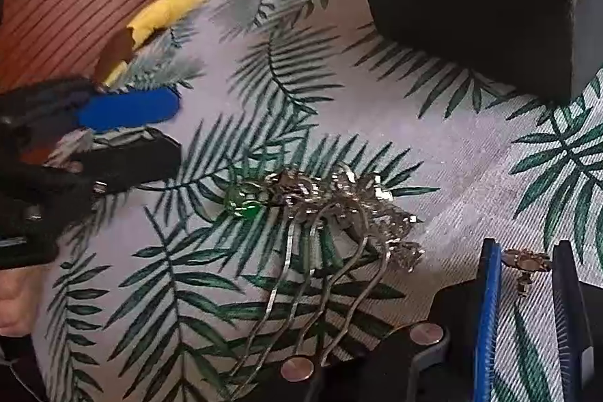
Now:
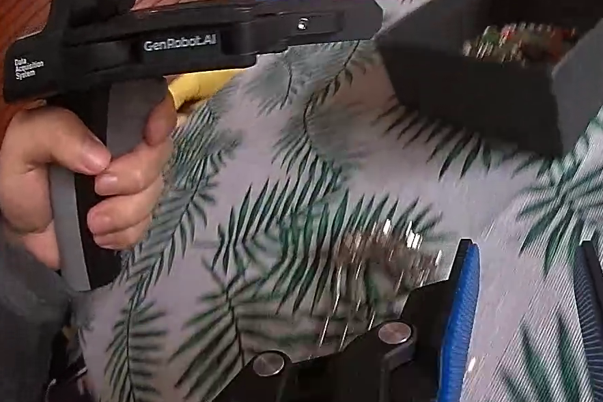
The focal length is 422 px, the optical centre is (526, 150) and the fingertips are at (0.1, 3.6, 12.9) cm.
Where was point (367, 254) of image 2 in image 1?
[326, 207]
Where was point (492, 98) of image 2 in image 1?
[496, 23]
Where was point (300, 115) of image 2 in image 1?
[266, 40]
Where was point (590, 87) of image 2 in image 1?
out of view
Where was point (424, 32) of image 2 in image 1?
out of view
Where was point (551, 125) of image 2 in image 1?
[563, 61]
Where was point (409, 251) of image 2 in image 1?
[377, 205]
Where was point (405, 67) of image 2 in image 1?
out of view
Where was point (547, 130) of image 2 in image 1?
[557, 67]
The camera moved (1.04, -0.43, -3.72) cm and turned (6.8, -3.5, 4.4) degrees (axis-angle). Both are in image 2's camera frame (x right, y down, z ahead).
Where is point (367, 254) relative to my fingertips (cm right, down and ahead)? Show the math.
In image 1: (326, 207)
Lens distortion: too large to triangulate
Estimated depth ≈ 19.1 cm
Right of the camera ≈ -7.8 cm
Down from the camera ≈ 5.1 cm
From the fingertips = (right, down, depth) - fingertips = (-7.8, 5.1, 19.1) - (0.1, 3.6, 12.9) = (-7.9, 1.5, 6.2) cm
Between the fingers? no
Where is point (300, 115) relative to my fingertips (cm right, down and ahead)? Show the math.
In image 1: (266, 40)
Lens distortion: too large to triangulate
Estimated depth ≈ 29.7 cm
Right of the camera ≈ -17.8 cm
Down from the camera ≈ -2.8 cm
From the fingertips = (right, down, depth) - fingertips = (-17.8, -2.8, 29.7) - (0.1, 3.6, 12.9) = (-17.9, -6.4, 16.8) cm
Between the fingers? no
